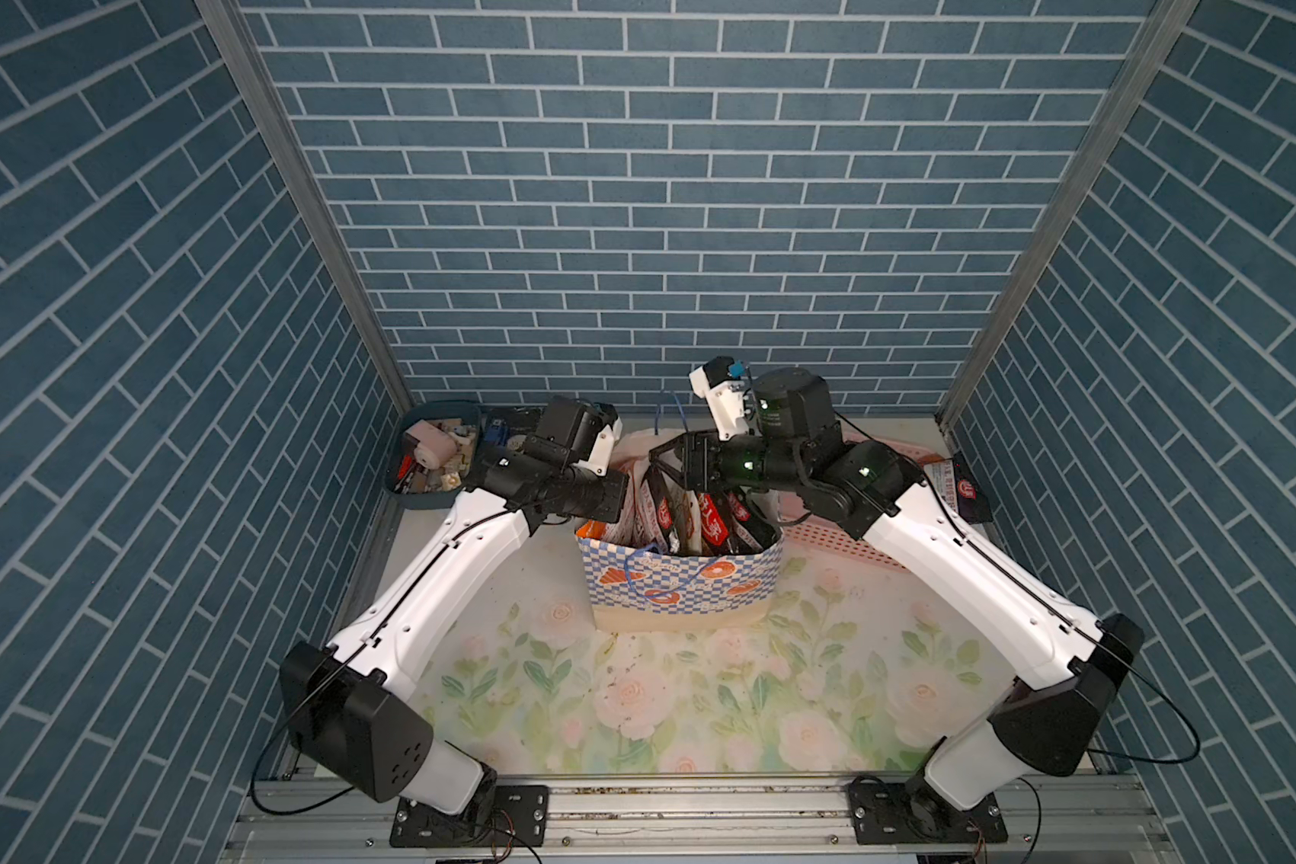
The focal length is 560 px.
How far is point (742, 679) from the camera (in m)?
0.88
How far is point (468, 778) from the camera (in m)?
0.63
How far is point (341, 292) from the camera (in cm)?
100.0
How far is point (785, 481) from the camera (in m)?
0.57
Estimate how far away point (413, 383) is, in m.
1.19
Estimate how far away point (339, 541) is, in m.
0.99
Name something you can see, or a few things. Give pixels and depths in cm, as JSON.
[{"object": "teal stationery tray", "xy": [439, 442], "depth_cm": 110.8}]
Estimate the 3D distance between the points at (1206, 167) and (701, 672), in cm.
93.5
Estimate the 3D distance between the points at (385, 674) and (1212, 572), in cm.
90.9
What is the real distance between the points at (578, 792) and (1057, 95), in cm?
119.6
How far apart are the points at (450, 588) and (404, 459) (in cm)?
73.9
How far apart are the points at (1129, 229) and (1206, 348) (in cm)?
22.4
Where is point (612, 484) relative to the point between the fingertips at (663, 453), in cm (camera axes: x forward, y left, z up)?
-0.3, 6.2, -3.8
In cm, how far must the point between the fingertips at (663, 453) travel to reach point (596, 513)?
11.1
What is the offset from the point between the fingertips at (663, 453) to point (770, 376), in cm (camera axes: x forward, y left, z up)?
-14.2, -10.6, 7.3
